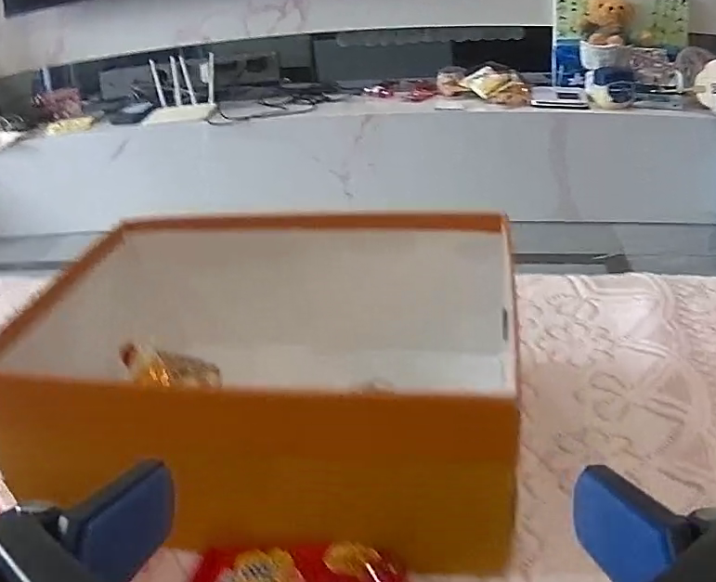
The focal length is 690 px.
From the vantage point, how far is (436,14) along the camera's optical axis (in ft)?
5.989

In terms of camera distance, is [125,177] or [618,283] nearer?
[618,283]

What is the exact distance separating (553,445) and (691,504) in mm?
98

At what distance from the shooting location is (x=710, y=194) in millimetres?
1666

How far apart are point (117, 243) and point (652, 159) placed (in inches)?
59.53

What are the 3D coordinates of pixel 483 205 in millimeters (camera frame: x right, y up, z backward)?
(327, 225, -1799)

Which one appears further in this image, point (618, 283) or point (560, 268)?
point (560, 268)

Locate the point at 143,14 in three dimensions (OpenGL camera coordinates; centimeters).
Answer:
(-64.9, 83.5, -191.7)

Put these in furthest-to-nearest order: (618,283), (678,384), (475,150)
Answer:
(475,150) > (618,283) > (678,384)

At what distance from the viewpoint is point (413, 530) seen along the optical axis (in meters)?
0.326

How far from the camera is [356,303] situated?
51.3cm

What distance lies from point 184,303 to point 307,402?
0.878ft

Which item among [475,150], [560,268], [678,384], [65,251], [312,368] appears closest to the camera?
[678,384]

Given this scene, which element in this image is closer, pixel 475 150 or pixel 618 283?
pixel 618 283

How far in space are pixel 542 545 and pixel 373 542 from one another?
9.5cm

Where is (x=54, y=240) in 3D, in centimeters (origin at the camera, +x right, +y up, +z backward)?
(-92.4, 15.6, -197.7)

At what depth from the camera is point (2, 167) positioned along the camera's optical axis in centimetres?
192.3

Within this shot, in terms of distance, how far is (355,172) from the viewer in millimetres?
1806

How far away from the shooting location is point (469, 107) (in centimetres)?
171.2

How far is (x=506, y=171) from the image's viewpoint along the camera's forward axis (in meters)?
1.742

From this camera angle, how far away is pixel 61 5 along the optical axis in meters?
1.834

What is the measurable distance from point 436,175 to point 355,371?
52.55 inches

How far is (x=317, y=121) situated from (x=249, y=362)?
1.318m
